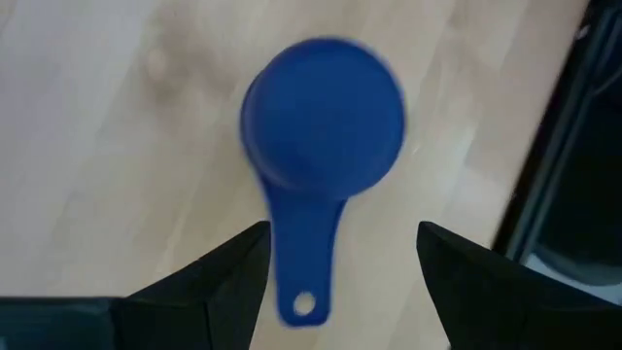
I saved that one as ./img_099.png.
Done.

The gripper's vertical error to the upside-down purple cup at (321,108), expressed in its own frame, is 39 millimeters up.
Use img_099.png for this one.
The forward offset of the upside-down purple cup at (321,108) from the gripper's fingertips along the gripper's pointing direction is 29 millimeters.
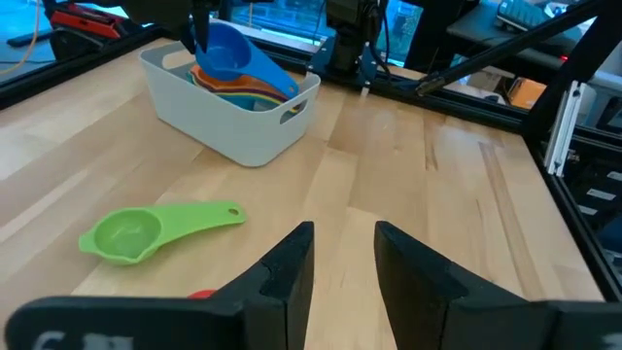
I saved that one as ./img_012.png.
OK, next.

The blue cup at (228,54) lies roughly 344 millimeters from the fingertips.
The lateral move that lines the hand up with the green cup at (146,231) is 158 millimeters to the left.
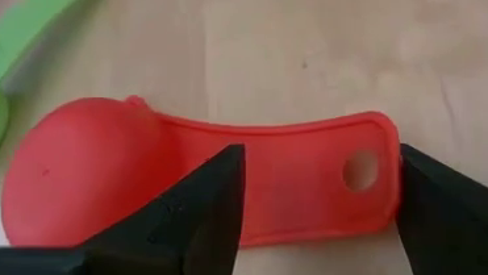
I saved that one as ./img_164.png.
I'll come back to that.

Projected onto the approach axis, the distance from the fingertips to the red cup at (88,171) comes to 6 millimeters.
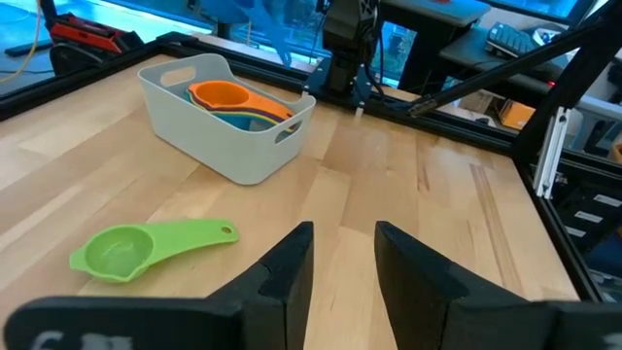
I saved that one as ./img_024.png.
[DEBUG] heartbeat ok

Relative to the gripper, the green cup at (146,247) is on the left.
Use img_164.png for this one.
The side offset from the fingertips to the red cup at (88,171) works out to 62 millimeters to the left.
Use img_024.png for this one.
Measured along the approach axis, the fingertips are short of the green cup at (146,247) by 138 millimeters.
